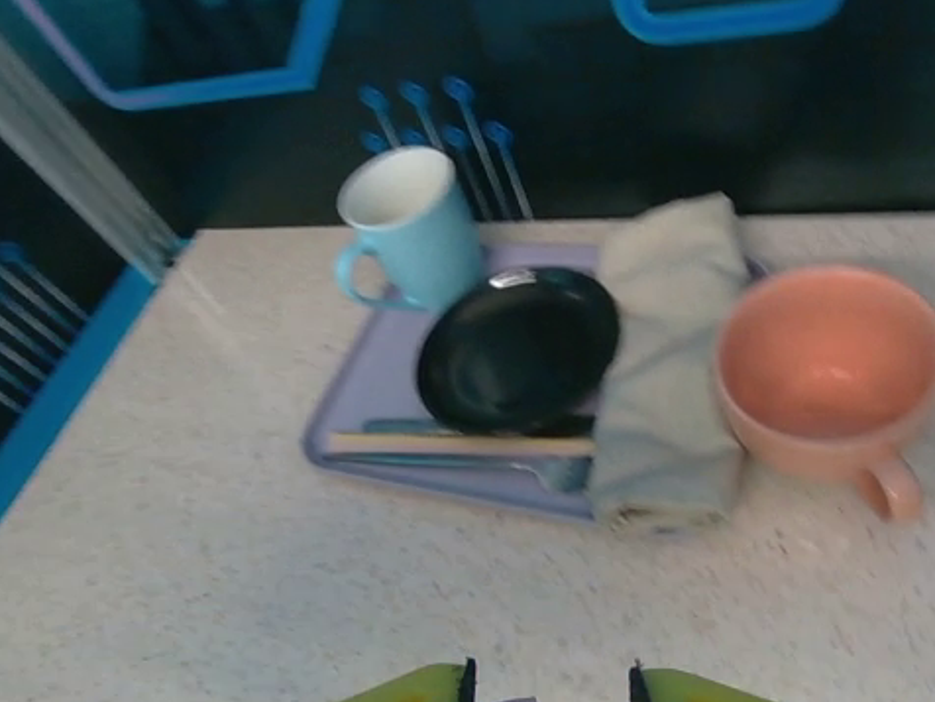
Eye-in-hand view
How wide is the light-blue mug, so I know how far to open the claw, in millimetres? No need to be exact. -> I'd say 89 mm.
Guess how far the lilac tray is from the lens. (Unit: millimetres) No need to be exact. -> The camera is 578 mm from the lilac tray.
Could you work out the distance between the grey cloth at pixel (670, 266) and the light-blue mug at pixel (405, 207), in millimetres? No need to be exact. -> Somewhere around 201 mm.
